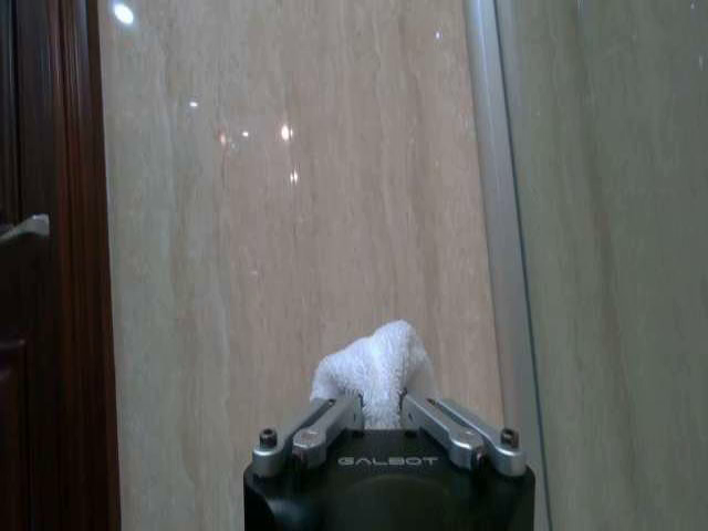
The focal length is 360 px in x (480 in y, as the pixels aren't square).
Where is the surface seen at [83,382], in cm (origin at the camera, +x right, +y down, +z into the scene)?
(-33.5, 10.1, 43.5)

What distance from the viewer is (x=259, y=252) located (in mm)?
471

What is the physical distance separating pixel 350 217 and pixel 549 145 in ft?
0.924

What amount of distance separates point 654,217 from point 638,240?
0.121 ft

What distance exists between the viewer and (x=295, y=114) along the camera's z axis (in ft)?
1.597

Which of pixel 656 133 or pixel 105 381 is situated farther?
pixel 656 133

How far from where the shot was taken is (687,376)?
499mm

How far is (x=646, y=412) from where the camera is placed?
48.8 cm

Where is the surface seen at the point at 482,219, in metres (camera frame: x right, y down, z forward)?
(0.167, -0.052, 0.487)

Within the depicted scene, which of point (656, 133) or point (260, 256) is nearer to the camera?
point (260, 256)

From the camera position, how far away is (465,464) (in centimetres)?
12.6

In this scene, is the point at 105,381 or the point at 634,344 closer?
the point at 105,381

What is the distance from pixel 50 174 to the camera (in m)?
0.459

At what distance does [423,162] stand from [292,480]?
420 millimetres

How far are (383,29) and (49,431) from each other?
65.8cm

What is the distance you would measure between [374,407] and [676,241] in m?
0.568

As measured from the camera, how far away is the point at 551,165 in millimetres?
491

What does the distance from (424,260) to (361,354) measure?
0.306 m

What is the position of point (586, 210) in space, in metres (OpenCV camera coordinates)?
(0.315, -0.062, 0.498)

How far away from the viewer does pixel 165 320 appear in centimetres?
45.9

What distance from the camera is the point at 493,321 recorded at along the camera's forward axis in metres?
0.476
